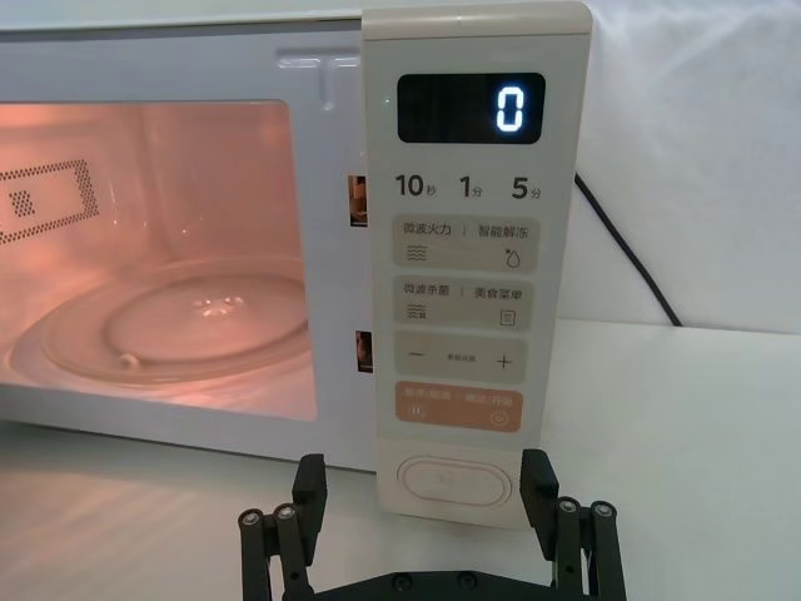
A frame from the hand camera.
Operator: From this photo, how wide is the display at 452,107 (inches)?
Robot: 0.9
